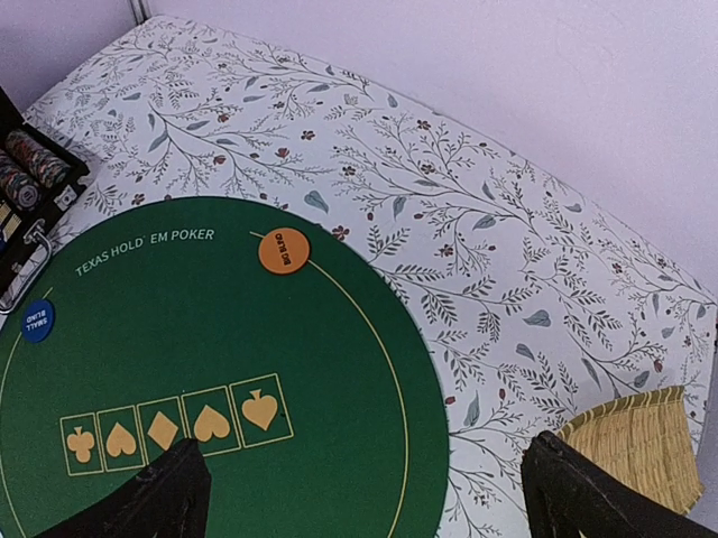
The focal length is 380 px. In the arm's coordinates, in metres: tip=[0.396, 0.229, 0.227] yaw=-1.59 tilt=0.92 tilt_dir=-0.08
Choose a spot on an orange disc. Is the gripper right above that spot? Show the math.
Orange disc: pixel (285, 246)
Spot straight below the gripper: (343, 455)
Error right in the picture ≈ -0.056 m
Error up in the picture ≈ 0.188 m
Picture right, in the arm's axes = (cos(yaw), sin(yaw)) = (cos(-1.59), sin(-1.59)) = (-0.019, -1.000)
Picture up, in the arm's axes = (-sin(yaw), cos(yaw)) = (1.000, -0.019)
Move = error right × picture right + error up × picture up = -0.056 × (-0.019, -1.000) + 0.188 × (1.000, -0.019) = (0.189, 0.052) m
Goal = tip + move = (0.396, 0.229) + (0.189, 0.052) = (0.585, 0.281) m
Length of the move = √(0.189² + 0.052²) = 0.196 m
Lined up (within 0.02 m)? 0.196 ≥ 0.02, so no
